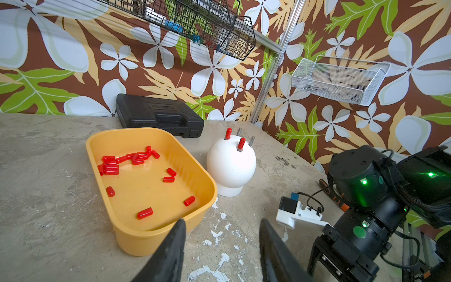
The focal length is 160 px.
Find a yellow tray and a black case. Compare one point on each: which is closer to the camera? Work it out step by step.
Yellow tray: at (141, 190), depth: about 30.4 cm
Black case: at (166, 115), depth: about 48.6 cm
Compare the depths: 30.4 < 48.6
Closer: yellow tray
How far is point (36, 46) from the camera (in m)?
0.371
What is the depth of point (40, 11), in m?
0.350
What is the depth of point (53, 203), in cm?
23.8
